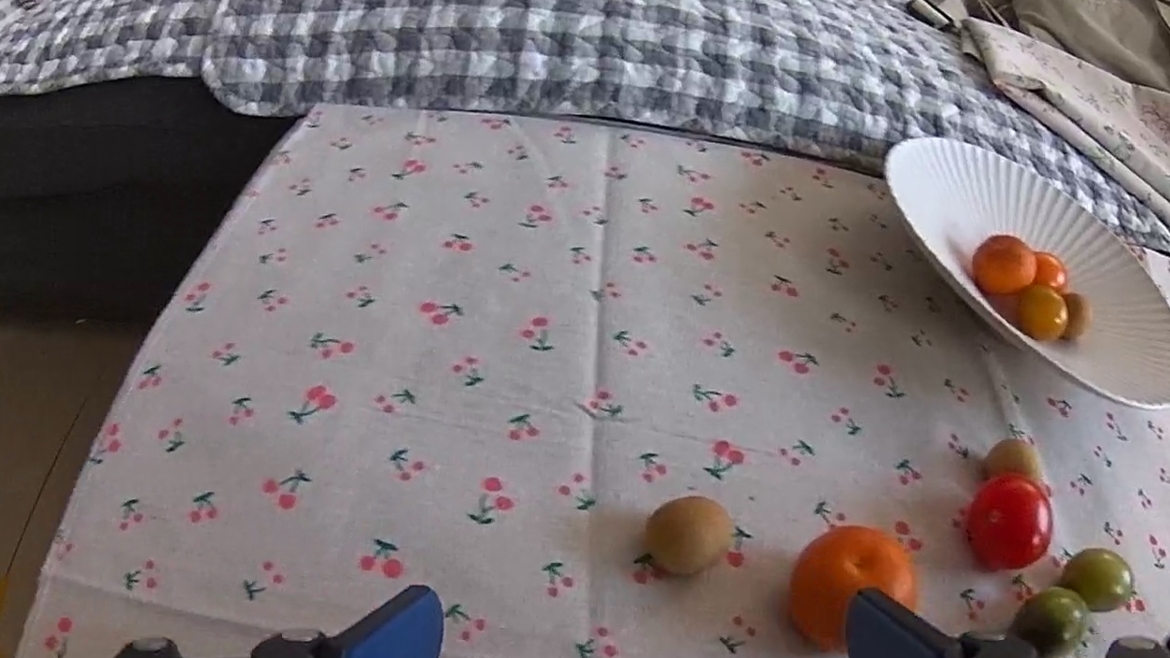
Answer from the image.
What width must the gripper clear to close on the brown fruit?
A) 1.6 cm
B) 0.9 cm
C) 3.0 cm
C
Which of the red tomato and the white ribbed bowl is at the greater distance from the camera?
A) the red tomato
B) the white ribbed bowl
B
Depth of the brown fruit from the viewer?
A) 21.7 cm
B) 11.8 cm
A
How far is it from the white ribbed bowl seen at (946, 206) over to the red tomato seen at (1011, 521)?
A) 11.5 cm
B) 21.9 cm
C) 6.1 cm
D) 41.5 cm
B
